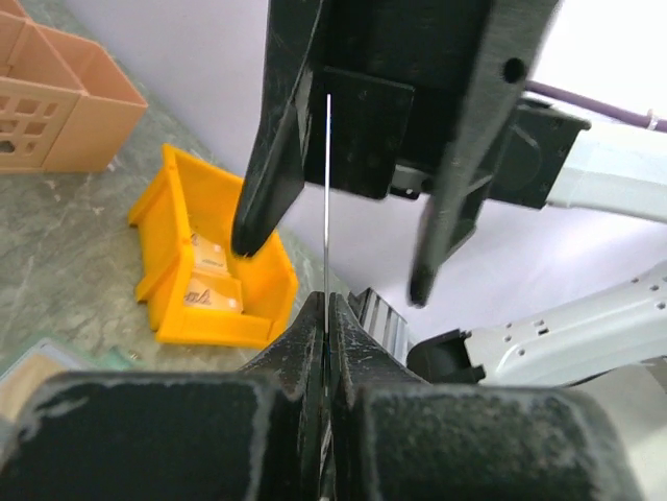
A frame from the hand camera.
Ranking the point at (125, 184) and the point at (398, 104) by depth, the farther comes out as the point at (125, 184).
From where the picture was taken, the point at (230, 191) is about 43.9 centimetres away.
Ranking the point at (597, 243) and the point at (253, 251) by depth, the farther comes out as the point at (597, 243).
